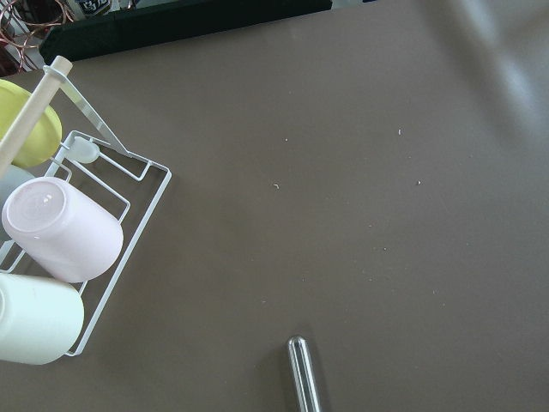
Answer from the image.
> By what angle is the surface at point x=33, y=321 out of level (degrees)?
74°
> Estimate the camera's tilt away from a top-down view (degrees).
16°
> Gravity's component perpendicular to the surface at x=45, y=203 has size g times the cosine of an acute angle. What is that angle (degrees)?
2°
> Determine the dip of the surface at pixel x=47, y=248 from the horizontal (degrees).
65°
